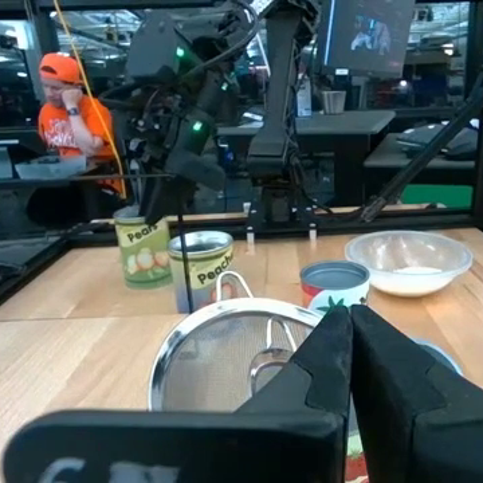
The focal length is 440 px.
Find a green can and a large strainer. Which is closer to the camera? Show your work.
Green can: pixel (142, 239), depth ≈ 57.3 cm
Large strainer: pixel (228, 348), depth ≈ 30.0 cm
Comparison: 30.0 < 57.3
Closer: large strainer
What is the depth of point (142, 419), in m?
0.035
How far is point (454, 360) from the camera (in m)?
0.410
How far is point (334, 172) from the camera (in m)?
1.170
